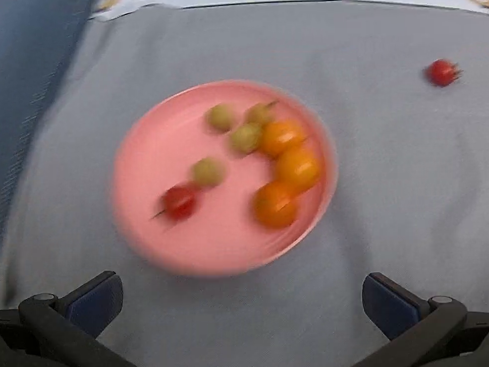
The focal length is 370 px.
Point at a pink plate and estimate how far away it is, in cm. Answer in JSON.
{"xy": [220, 240], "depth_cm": 30.5}
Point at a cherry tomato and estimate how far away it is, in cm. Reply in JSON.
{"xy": [179, 202], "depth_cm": 30.3}
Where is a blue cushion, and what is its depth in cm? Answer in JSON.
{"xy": [0, 45], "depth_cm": 31.4}
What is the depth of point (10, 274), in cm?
29.0
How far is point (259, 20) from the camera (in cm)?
44.8
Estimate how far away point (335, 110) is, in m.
0.37
